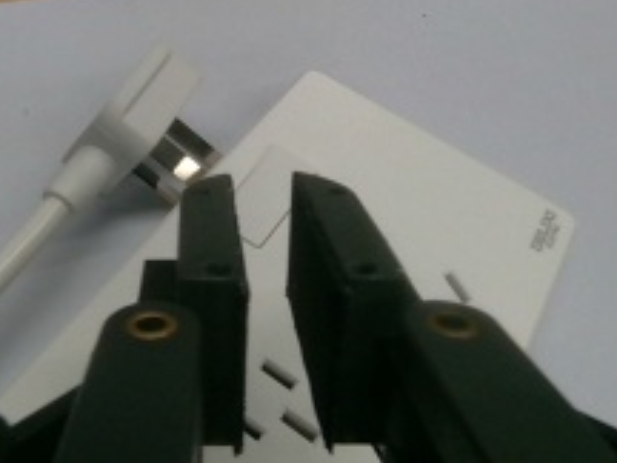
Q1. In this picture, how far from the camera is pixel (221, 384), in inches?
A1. 3.2 in.

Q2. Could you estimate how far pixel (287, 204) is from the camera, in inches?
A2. 6.1 in.

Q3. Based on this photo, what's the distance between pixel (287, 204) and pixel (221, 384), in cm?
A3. 7.9 cm.

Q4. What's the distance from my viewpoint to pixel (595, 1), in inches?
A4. 11.2 in.

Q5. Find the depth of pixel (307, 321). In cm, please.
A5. 9.3 cm.

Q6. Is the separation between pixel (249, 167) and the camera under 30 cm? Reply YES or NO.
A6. YES.

